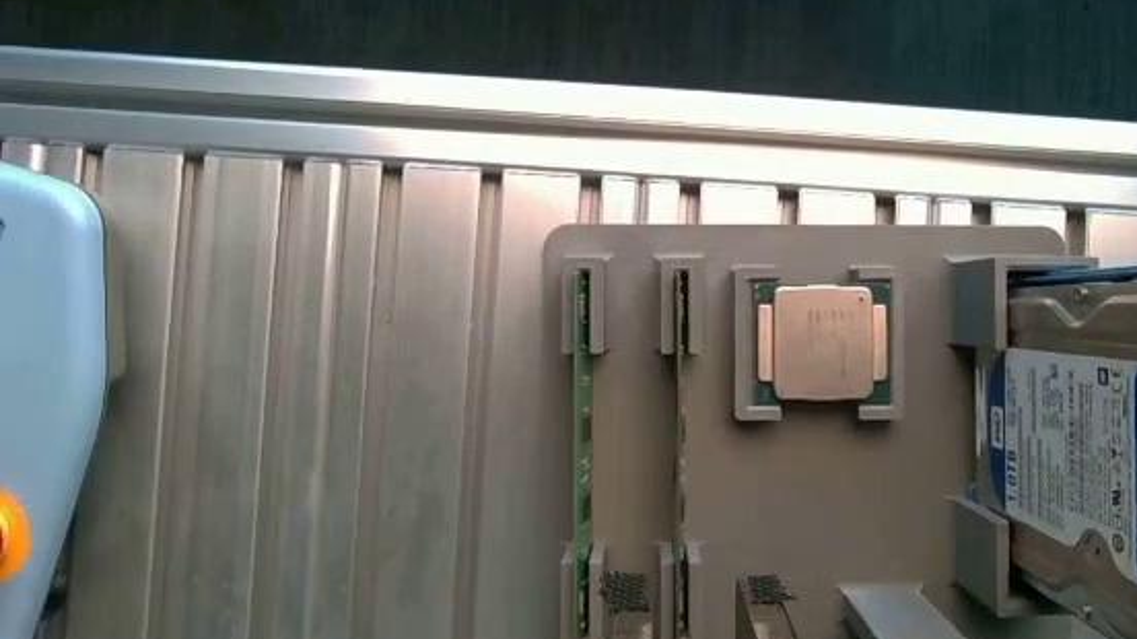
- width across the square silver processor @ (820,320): 38 millimetres
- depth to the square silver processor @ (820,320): 306 millimetres
